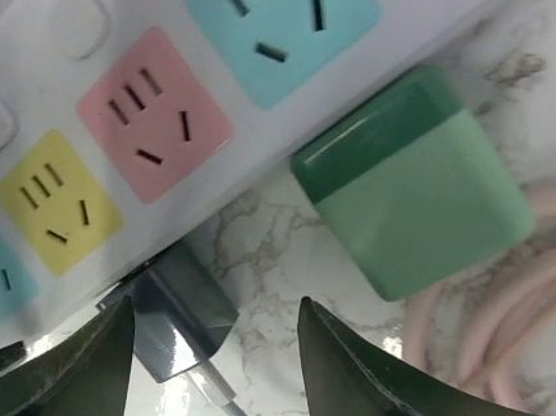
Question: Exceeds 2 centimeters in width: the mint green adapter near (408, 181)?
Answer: Yes.

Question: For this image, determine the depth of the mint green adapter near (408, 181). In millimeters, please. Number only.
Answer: 115

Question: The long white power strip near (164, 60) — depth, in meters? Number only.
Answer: 0.127

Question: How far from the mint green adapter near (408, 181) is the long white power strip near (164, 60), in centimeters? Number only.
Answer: 6.6

